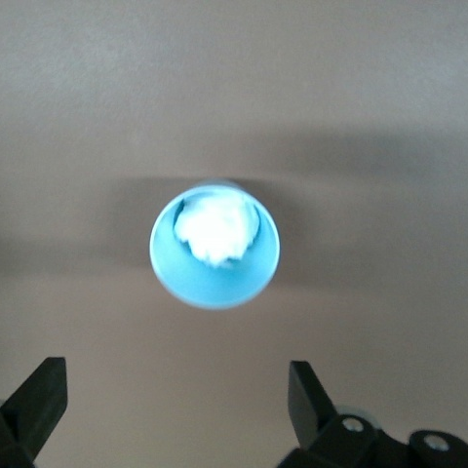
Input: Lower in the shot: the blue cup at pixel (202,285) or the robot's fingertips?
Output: the robot's fingertips
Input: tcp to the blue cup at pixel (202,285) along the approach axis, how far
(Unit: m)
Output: roughly 0.10 metres
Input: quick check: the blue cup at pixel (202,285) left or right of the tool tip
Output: right
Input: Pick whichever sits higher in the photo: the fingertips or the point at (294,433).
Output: the fingertips
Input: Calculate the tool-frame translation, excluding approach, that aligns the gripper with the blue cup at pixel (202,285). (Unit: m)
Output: right: 0.01 metres, up: 0.02 metres
